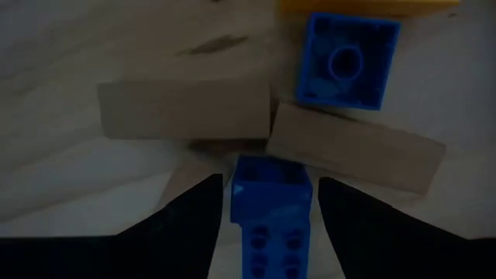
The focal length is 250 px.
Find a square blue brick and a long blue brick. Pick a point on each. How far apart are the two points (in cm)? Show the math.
Square blue brick: pixel (346, 63), depth ≈ 10.1 cm
Long blue brick: pixel (270, 221), depth ≈ 10.4 cm
Gap in the image plane ≈ 7.2 cm
Depth gap = 10.4 - 10.1 = 0.3 cm
Straight-line distance = sqrt(gap in the image plane^2 + depth gap^2) = sqrt(7.2^2 + 0.3^2) = 7.2 cm
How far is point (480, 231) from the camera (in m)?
0.133
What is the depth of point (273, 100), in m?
0.121
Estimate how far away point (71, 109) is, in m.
0.128
